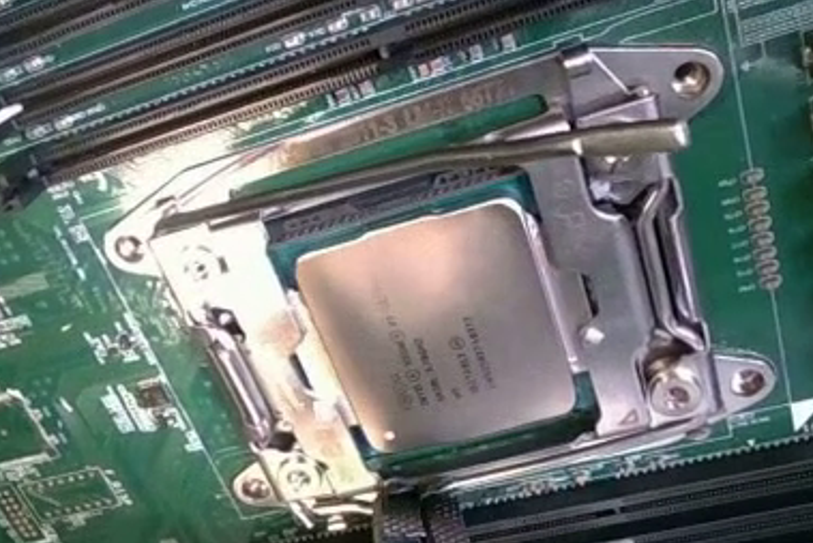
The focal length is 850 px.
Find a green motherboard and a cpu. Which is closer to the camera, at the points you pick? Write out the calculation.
Green motherboard: at (93, 451), depth: about 17.2 cm
Cpu: at (449, 323), depth: about 13.9 cm
Depths: 13.9 < 17.2
Closer to the camera: cpu
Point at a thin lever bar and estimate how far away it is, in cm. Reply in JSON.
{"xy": [522, 149], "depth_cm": 12.7}
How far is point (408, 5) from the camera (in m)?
0.122
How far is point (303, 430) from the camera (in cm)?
15.3
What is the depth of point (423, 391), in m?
0.146
